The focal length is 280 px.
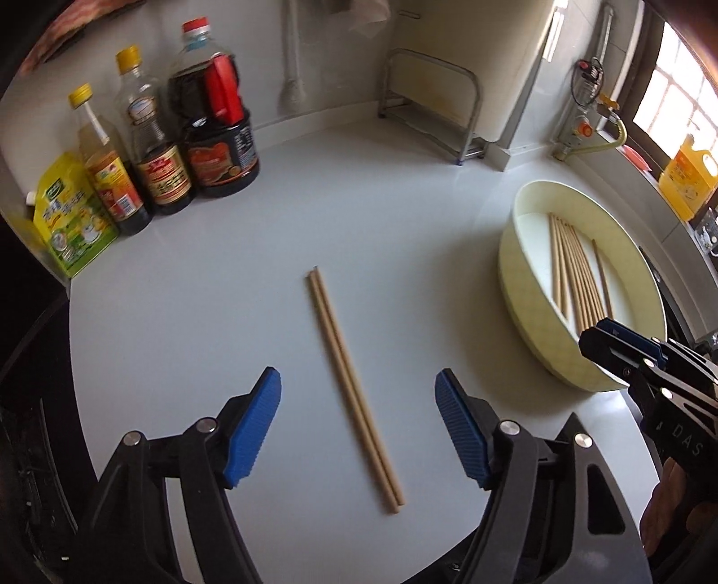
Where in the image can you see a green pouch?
(67, 216)

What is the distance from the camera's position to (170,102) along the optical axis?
0.204 meters

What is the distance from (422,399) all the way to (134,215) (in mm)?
430

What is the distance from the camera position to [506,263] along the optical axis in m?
0.253

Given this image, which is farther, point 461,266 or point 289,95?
point 289,95

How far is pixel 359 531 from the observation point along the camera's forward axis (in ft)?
0.541

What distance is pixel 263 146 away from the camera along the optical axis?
39.9 centimetres

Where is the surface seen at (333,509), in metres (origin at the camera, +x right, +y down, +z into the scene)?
(-0.020, 0.166, 0.174)

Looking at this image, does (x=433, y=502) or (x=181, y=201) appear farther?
(x=181, y=201)

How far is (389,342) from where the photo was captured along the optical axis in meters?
0.249

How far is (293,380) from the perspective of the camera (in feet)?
0.743

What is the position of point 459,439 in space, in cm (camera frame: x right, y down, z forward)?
(3.6, 5.0, 8.6)

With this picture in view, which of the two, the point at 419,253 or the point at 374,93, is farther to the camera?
the point at 374,93

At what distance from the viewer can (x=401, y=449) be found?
203 millimetres

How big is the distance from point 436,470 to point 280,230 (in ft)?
0.976

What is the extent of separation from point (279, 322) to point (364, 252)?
11.8cm

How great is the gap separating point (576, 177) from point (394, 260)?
0.597m

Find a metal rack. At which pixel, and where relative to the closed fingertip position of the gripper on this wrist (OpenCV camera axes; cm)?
(431, 108), offset (12.7, -37.0, 25.2)

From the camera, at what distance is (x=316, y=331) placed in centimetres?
25.0
